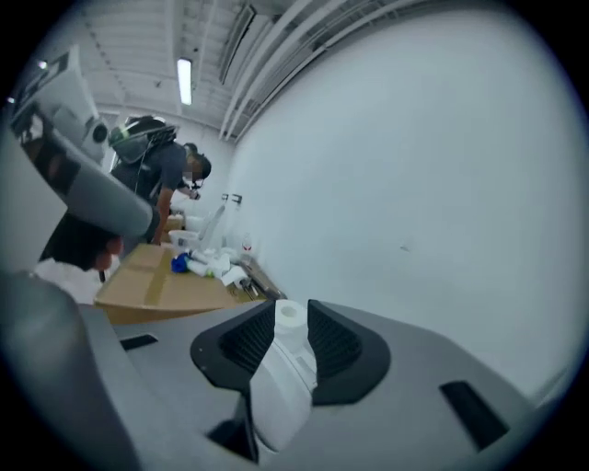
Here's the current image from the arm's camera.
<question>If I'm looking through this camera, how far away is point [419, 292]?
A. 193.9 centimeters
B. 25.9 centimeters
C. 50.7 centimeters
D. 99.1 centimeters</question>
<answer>B. 25.9 centimeters</answer>
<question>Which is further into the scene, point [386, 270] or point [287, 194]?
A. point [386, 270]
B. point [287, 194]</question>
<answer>B. point [287, 194]</answer>
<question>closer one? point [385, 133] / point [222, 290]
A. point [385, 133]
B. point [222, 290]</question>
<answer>A. point [385, 133]</answer>
